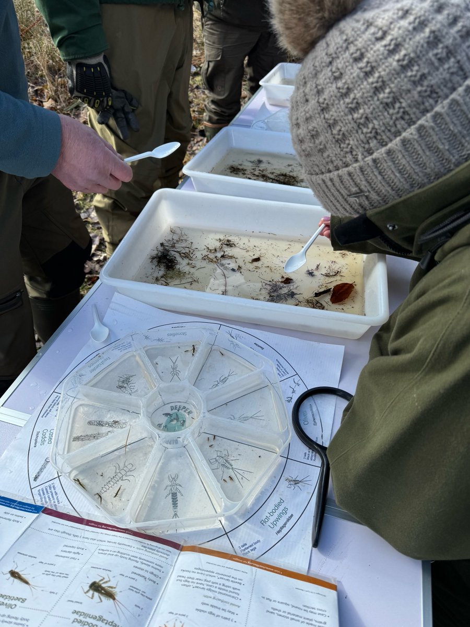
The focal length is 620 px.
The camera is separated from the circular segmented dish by 777 millimeters.
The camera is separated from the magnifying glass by 783 millimeters.
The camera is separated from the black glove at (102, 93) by 1297 millimeters.
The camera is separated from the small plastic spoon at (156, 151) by 1054 millimeters.
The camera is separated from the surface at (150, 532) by 704 millimeters.
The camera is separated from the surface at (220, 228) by 1118 millimeters.
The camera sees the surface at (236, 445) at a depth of 772 millimeters.
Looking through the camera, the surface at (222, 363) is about 857 millimeters away.
